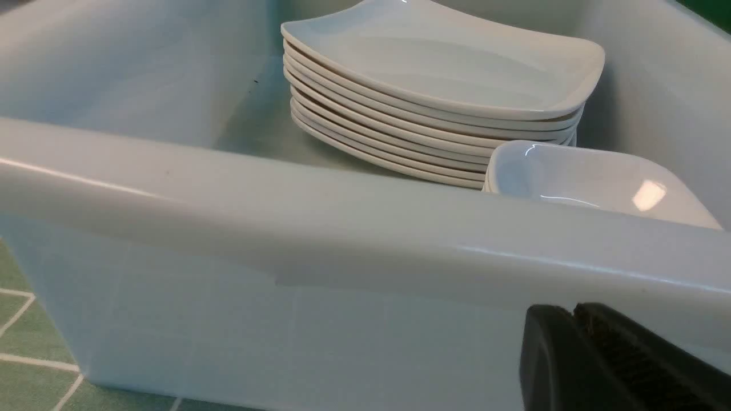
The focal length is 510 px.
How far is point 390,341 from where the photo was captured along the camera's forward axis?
0.590 ft

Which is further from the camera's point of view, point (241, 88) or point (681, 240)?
point (241, 88)

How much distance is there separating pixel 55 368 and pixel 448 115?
27.5 centimetres

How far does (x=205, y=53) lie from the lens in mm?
402

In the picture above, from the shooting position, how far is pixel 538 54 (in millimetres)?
486

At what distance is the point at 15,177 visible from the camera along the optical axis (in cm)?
13.9

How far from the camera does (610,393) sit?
0.084 meters

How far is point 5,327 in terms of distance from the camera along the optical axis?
0.867 feet

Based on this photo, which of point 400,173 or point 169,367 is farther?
point 400,173

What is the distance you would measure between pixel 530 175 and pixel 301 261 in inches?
8.54

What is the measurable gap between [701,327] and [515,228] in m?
0.055

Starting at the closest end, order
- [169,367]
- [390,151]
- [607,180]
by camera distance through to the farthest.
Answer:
[169,367] < [607,180] < [390,151]

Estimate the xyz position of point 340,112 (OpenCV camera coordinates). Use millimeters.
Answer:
(-21, -77, 396)

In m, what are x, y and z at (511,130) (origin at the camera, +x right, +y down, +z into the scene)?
(0.098, -0.056, 0.354)

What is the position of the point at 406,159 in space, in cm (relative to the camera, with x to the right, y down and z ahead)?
(3.0, -4.0, 39.5)

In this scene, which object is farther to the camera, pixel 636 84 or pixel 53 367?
pixel 636 84

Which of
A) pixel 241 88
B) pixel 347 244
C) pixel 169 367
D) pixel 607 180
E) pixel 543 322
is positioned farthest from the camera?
pixel 241 88

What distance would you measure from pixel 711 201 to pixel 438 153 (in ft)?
0.587

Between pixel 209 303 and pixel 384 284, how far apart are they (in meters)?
0.074

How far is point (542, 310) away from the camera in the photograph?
4.34 inches

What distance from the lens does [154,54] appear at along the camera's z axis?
0.316 metres

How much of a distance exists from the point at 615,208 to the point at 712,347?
0.195 meters

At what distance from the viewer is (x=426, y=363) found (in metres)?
0.187
